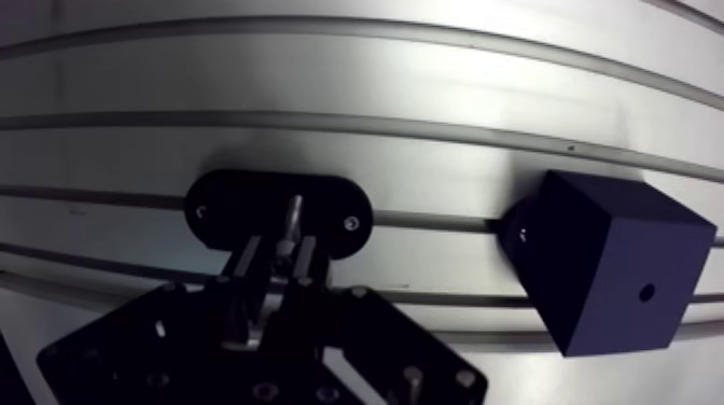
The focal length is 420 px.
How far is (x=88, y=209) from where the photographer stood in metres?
0.228

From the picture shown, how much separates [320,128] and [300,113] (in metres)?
0.013

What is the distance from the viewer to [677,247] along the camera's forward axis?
151 millimetres

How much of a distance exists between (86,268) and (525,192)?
291mm

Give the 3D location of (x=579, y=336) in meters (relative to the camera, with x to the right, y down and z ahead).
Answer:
(0.104, 0.058, 0.168)

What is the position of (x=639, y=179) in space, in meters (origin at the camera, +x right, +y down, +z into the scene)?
(0.173, -0.021, 0.211)

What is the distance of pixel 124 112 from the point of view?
20.9 cm

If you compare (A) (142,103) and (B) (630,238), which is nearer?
(B) (630,238)

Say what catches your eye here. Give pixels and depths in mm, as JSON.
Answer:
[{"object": "dark blue block", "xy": [603, 269], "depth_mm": 155}, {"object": "black oval plate", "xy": [232, 210], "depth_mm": 213}]

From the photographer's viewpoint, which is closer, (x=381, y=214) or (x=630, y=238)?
(x=630, y=238)

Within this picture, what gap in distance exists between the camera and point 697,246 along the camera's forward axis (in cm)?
15.1

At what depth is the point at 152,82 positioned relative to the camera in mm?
199

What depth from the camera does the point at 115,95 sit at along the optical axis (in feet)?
0.660

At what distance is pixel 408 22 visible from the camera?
7.36 inches

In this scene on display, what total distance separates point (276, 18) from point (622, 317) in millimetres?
227

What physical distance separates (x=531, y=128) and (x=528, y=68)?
0.032 meters

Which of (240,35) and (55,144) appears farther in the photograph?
(55,144)

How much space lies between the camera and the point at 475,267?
235 mm
